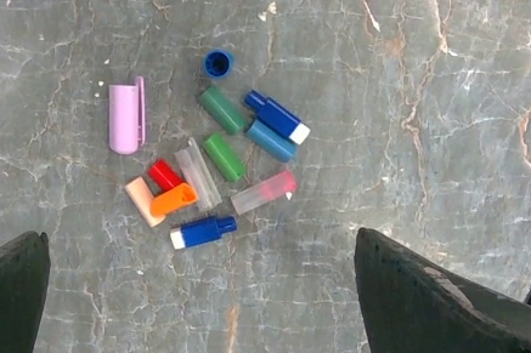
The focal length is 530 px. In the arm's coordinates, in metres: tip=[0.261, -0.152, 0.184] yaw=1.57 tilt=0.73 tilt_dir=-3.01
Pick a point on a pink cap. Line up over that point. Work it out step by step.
Pink cap: pixel (124, 94)
Going straight down, the gripper lands at: (234, 162)
Offset right in the picture ≈ -0.061 m
Offset up in the picture ≈ 0.040 m
Picture right, in the arm's axes = (cos(yaw), sin(yaw)) = (cos(1.57), sin(1.57)) = (0.001, 1.000)
Picture up, in the arm's axes = (-sin(yaw), cos(yaw)) = (-1.000, 0.001)
Move = offset right * picture right + offset up * picture up = -0.061 * (0.001, 1.000) + 0.040 * (-1.000, 0.001) = (-0.040, -0.061) m
Goal = tip + move = (0.261, -0.152) + (-0.040, -0.061) = (0.221, -0.213) m
Distance to move = sqrt((-0.040)^2 + (-0.061)^2) = 0.073 m
Lined up before moving (within 0.02 m)? 0.073 >= 0.02, so no
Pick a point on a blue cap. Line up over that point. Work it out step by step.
Blue cap: pixel (260, 134)
Going straight down, the gripper lands at: (234, 162)
Offset right in the picture ≈ 0.015 m
Offset up in the picture ≈ 0.017 m
Picture right, in the arm's axes = (cos(yaw), sin(yaw)) = (cos(1.57), sin(1.57)) = (0.001, 1.000)
Picture up, in the arm's axes = (-sin(yaw), cos(yaw)) = (-1.000, 0.001)
Move = offset right * picture right + offset up * picture up = 0.015 * (0.001, 1.000) + 0.017 * (-1.000, 0.001) = (-0.017, 0.015) m
Goal = tip + move = (0.261, -0.152) + (-0.017, 0.015) = (0.244, -0.137) m
Distance to move = sqrt((-0.017)^2 + 0.015^2) = 0.023 m
Lined up before moving (within 0.02 m)? 0.023 >= 0.02, so no
